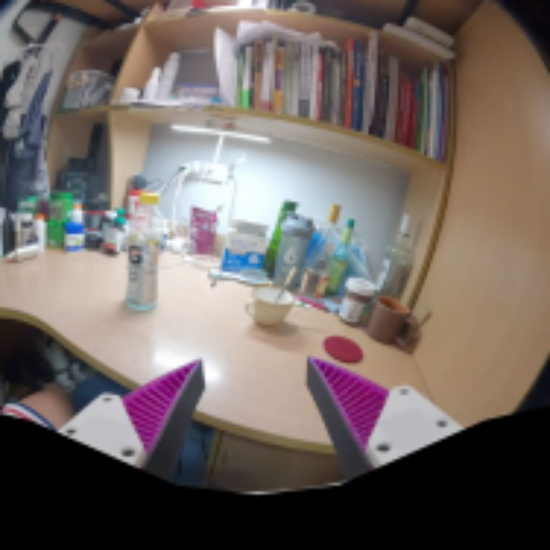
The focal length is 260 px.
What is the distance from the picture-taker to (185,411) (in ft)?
0.352

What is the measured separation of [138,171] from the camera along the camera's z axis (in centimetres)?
84.4

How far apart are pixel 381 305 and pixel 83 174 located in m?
1.093

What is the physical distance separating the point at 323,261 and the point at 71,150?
1129 mm

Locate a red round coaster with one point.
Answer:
(343, 349)

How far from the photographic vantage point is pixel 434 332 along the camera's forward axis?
20.04 inches

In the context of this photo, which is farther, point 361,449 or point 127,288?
point 127,288

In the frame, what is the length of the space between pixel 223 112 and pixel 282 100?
0.516ft

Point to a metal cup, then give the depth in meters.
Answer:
[387,320], 0.584 meters

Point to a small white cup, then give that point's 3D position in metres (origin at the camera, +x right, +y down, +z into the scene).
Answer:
(276, 305), at (0.003, 0.063, 0.523)

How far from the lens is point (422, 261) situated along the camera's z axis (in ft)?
1.995

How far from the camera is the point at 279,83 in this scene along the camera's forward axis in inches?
21.02

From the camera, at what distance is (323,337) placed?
0.569 meters

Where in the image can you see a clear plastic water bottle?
(141, 264)

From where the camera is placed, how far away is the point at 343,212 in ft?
3.155

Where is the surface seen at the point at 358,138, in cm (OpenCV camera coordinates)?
(20.7, -32.4, 53.1)

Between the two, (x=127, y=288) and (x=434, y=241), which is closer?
(x=127, y=288)

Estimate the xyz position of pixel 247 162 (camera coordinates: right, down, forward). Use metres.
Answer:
(-0.106, -0.444, 0.937)

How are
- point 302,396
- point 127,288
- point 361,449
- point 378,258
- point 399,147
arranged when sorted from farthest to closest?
point 378,258 > point 399,147 > point 127,288 > point 302,396 > point 361,449

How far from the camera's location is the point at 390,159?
64.3 cm

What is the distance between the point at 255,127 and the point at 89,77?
27.34 inches

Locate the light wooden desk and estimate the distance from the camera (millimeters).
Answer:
[209,332], 479 millimeters
